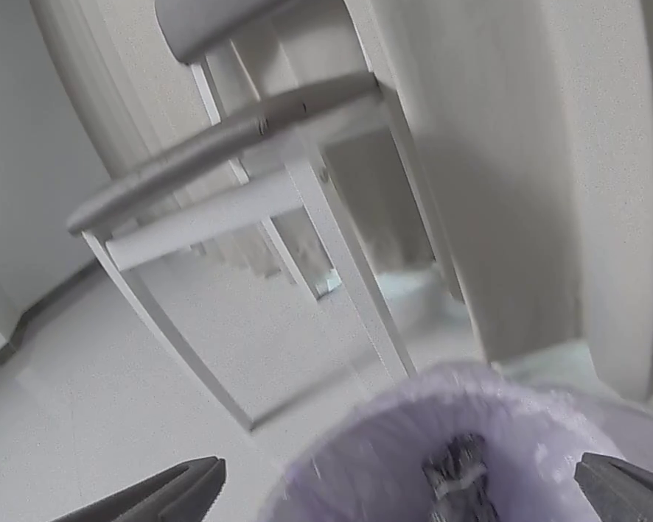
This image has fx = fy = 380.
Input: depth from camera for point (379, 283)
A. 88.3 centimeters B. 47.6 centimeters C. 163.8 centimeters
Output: A
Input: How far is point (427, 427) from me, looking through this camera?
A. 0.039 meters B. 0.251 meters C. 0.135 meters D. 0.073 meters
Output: B
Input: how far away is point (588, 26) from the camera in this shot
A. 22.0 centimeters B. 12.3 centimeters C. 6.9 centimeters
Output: A
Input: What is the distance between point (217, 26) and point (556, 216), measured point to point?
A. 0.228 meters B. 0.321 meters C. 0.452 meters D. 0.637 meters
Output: D
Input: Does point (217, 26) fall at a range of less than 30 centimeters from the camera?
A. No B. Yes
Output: A
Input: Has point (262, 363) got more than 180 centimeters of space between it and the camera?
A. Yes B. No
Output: B
